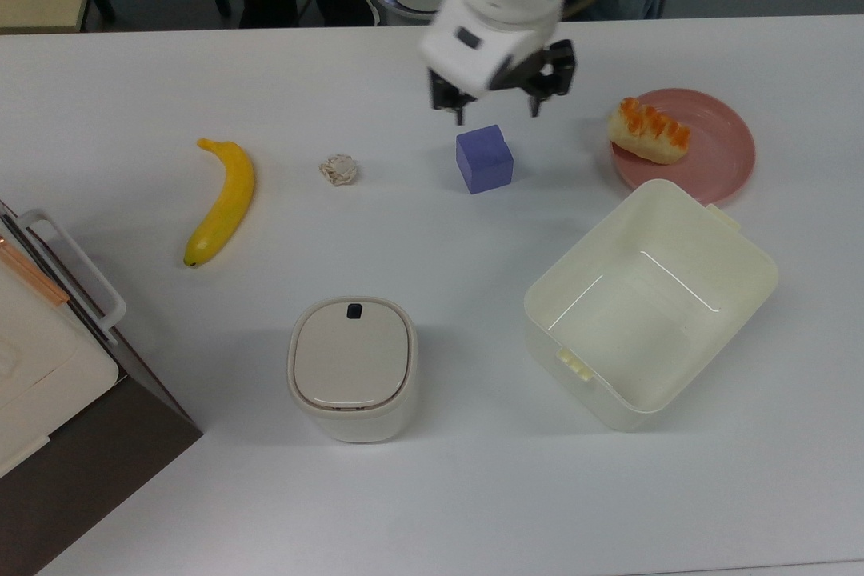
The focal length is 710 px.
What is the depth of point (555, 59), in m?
0.68
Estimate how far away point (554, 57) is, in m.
0.68
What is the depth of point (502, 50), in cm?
56.1
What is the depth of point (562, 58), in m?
0.68
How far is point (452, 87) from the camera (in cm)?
72.5
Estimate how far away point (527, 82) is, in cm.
68.7
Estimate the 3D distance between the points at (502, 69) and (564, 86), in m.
0.15
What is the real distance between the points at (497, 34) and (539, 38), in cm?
4.3
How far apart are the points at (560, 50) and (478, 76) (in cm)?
15.6
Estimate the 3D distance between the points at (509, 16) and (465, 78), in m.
0.06
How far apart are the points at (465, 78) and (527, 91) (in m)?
0.16
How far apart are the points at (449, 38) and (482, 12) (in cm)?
3.4
